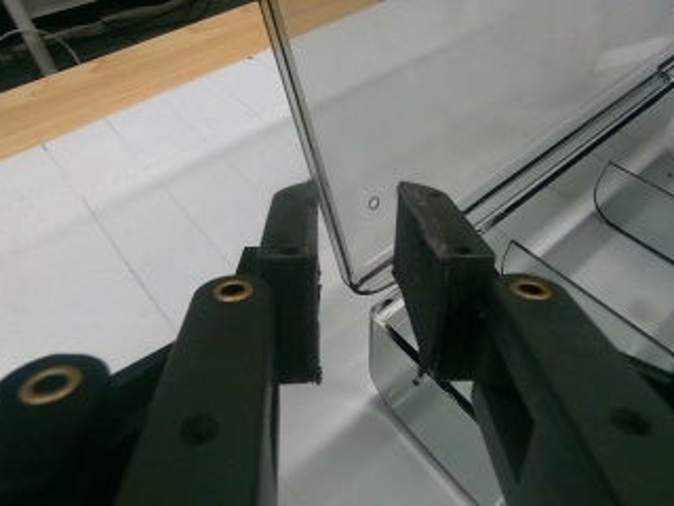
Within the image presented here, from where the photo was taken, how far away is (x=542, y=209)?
163 millimetres

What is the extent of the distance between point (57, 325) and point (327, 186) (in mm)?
120

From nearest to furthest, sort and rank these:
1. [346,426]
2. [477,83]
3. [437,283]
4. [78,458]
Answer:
[78,458], [437,283], [477,83], [346,426]

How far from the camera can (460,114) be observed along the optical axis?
0.377 feet

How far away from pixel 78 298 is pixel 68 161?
0.081 metres

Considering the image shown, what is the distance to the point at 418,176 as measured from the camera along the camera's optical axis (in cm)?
11.1

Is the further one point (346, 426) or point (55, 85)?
point (55, 85)

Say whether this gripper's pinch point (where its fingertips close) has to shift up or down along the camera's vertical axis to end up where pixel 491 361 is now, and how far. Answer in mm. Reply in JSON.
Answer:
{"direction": "down", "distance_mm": 22}

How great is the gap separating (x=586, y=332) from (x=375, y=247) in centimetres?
5.4

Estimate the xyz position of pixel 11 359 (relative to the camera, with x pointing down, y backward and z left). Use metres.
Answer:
(0.035, -0.150, 0.108)

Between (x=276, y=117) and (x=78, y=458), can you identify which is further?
(x=276, y=117)

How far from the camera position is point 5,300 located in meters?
0.164

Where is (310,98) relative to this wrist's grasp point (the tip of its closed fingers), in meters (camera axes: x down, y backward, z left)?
(-0.025, 0.022, 0.009)

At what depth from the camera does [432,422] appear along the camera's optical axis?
11.6cm

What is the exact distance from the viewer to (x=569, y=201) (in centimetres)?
17.5

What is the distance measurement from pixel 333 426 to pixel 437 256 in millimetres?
78

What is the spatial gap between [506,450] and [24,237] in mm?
194

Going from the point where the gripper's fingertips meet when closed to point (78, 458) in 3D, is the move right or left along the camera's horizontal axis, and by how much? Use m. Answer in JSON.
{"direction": "left", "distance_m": 0.032}

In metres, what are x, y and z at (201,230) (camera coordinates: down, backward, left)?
(-0.009, -0.184, 0.055)

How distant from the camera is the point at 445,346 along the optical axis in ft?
0.267

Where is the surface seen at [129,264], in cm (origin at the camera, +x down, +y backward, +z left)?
(0.4, -17.4, 7.9)

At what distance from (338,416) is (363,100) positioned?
92mm

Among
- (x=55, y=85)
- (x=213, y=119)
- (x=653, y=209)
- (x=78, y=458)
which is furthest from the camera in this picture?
(x=55, y=85)

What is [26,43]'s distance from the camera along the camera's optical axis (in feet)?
3.993

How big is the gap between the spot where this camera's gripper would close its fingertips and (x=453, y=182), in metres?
0.035

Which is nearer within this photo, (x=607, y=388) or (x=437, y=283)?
(x=607, y=388)

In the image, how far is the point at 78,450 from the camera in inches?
1.94
